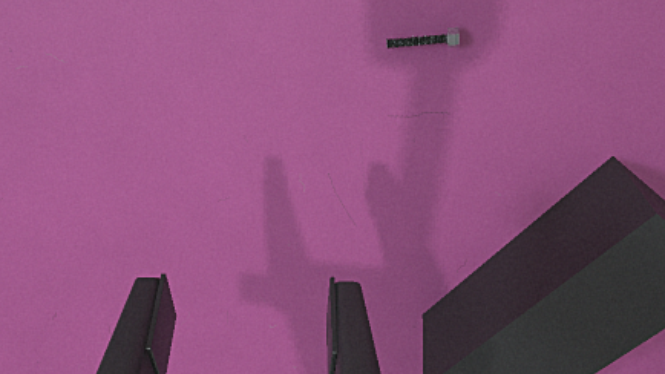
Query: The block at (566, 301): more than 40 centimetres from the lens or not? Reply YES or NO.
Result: NO
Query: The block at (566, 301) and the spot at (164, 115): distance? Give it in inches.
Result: 7 inches
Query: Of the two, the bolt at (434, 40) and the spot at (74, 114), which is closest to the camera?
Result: The bolt at (434, 40)
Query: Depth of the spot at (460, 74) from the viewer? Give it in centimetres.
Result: 22 centimetres
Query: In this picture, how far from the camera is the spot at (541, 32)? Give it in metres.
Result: 0.21 metres
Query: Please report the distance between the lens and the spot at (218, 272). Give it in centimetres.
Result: 27 centimetres
